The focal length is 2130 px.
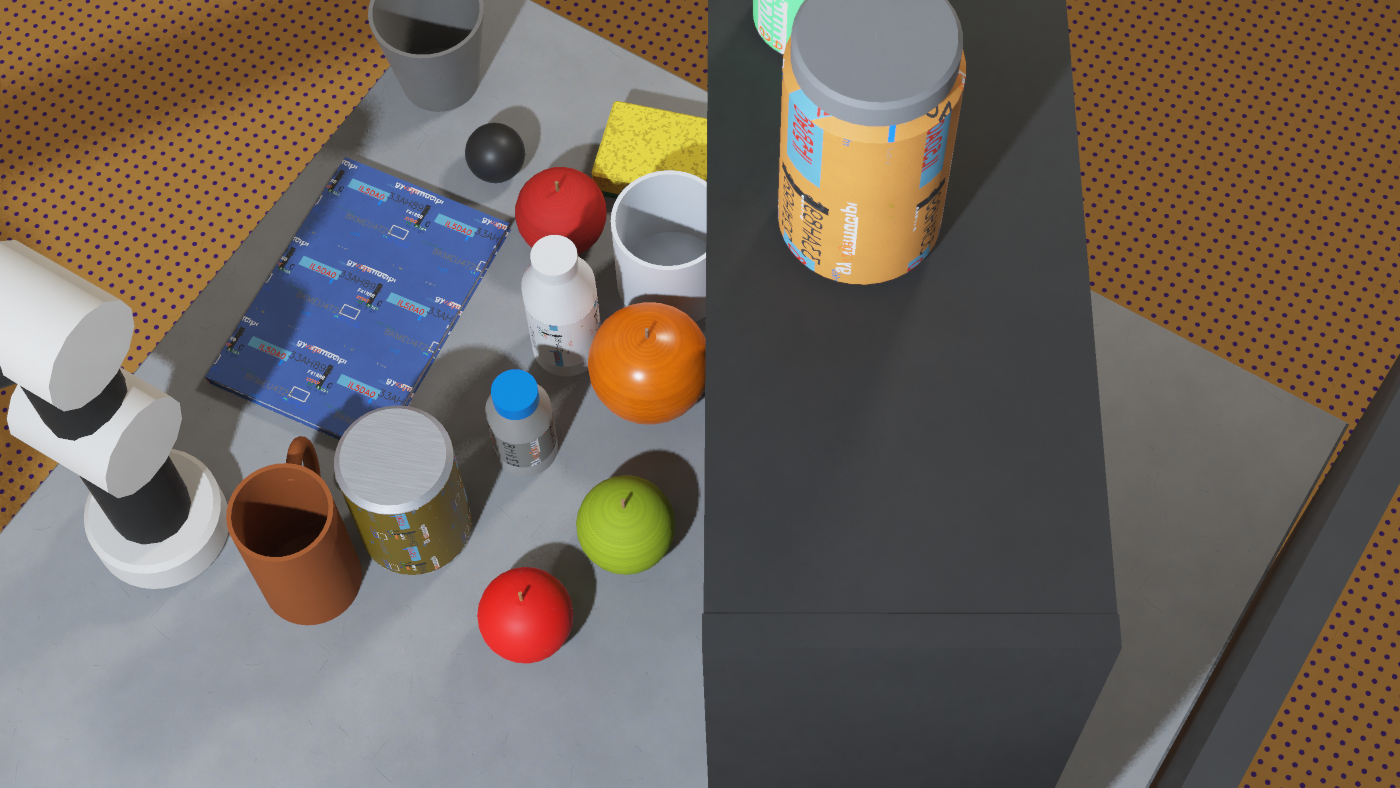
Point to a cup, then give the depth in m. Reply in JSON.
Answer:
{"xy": [431, 34], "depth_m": 1.568}

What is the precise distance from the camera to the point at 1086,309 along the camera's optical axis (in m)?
0.89

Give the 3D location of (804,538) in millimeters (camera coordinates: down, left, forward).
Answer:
(57, -42, 849)

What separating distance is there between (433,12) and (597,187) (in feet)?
0.64

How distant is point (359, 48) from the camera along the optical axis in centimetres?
258.7

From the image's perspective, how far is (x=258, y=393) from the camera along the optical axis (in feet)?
4.75

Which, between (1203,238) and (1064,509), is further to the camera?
(1203,238)

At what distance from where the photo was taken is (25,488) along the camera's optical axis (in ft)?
7.66

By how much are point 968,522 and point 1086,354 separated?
0.09m

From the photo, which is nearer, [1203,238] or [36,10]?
[1203,238]

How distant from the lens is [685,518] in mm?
1414

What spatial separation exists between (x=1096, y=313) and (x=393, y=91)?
1.755 feet

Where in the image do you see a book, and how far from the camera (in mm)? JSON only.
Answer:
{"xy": [358, 301], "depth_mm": 1480}

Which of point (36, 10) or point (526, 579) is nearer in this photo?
point (526, 579)

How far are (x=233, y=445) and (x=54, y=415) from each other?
0.24 m

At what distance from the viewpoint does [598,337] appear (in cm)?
140.7

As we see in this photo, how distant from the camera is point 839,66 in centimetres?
78.8

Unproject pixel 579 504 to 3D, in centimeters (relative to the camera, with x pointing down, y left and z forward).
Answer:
(7.4, 8.0, 142.0)

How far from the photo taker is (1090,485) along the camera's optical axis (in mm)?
857
